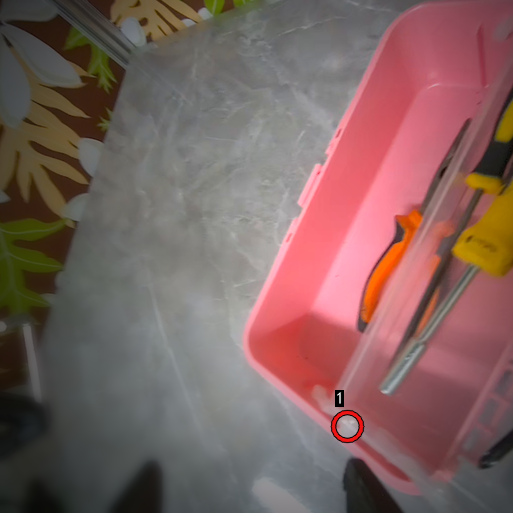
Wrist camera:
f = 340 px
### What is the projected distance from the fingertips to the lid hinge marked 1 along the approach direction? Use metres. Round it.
About 0.07 m

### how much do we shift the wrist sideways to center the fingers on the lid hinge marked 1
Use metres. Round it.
0.05 m right

